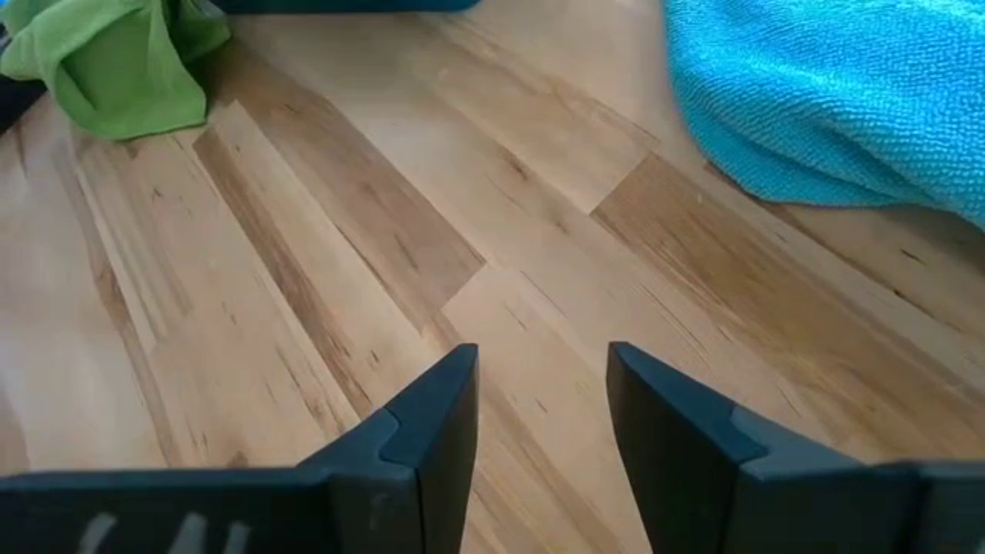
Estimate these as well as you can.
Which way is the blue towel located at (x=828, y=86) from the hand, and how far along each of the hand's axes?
93 millimetres right, 58 millimetres up and 72 millimetres forward.
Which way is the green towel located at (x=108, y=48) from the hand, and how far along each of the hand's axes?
280 millimetres left, 85 millimetres up and 277 millimetres forward.
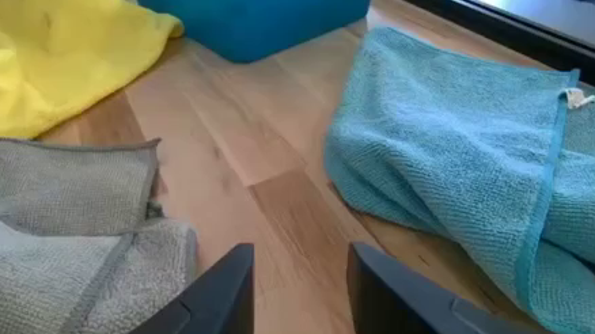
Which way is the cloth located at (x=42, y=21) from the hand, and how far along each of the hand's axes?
225 millimetres left, 57 millimetres up and 361 millimetres forward.
